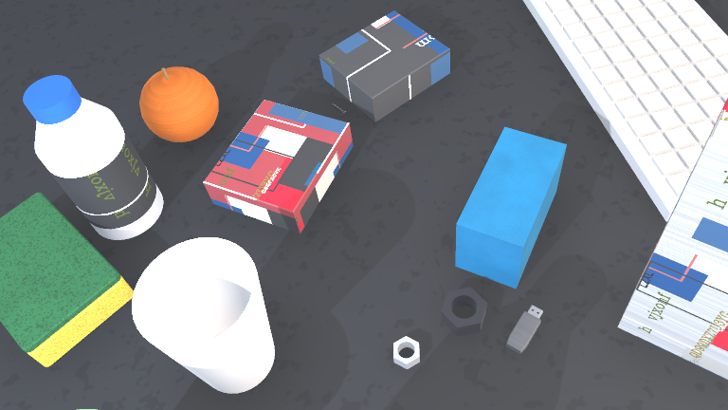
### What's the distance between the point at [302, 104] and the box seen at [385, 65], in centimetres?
7.8 cm

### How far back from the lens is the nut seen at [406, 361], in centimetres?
39.3 cm

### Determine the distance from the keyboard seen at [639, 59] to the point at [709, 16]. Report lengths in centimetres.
8.5 cm

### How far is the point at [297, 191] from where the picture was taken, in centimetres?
45.4 cm

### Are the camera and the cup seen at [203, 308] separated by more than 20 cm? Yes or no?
yes

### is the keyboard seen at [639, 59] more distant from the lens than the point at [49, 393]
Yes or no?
yes

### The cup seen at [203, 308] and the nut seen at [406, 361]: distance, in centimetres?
12.9 cm

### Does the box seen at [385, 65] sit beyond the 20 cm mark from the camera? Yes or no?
yes

